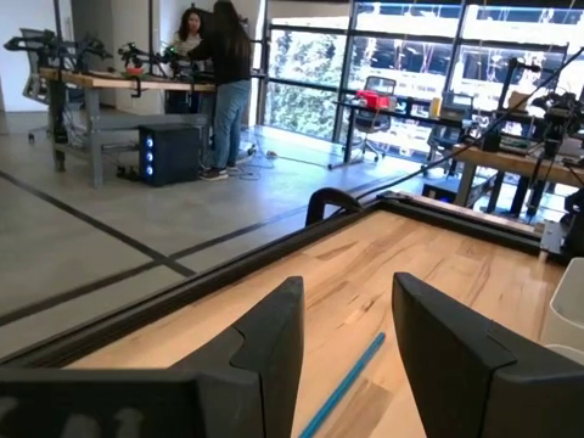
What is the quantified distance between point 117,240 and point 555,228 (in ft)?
7.942

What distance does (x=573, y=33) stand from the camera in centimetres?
360.1

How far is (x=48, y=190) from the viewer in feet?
10.580

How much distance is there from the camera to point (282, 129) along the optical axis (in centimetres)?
549.8

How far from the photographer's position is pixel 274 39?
5202 millimetres

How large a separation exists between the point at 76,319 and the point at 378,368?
175.9cm

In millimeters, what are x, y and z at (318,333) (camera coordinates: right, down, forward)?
(27, 117, 398)

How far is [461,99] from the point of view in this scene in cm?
419.9

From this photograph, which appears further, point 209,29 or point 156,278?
point 209,29

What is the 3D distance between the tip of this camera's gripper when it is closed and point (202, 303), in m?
0.343

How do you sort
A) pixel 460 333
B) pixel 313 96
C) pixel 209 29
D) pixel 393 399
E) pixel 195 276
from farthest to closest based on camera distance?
pixel 313 96
pixel 209 29
pixel 195 276
pixel 393 399
pixel 460 333

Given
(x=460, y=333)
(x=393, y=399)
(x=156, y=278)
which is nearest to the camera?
(x=460, y=333)

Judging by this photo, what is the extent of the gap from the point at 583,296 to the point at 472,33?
4429 millimetres

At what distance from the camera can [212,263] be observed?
2372 mm

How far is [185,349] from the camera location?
355mm

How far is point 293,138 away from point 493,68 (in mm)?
2551

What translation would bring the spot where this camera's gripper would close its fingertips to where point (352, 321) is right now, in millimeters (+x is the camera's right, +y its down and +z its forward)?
(50, 91, 313)

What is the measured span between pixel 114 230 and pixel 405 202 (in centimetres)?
230.9

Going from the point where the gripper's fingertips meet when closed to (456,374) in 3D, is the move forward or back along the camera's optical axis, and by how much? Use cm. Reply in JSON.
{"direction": "back", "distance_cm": 4.1}

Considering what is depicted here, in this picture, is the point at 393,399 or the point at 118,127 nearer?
the point at 393,399

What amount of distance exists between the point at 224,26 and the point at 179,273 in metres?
2.303

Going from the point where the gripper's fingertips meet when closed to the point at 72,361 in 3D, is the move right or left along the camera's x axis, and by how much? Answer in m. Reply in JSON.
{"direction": "left", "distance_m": 0.195}

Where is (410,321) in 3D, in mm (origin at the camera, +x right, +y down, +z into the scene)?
(27, 24, 89)

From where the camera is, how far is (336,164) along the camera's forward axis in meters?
4.919

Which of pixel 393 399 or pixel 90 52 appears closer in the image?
pixel 393 399

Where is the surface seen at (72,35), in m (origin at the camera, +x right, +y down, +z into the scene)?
(-2.758, -2.303, 5.080)

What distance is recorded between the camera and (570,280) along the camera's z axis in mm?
441
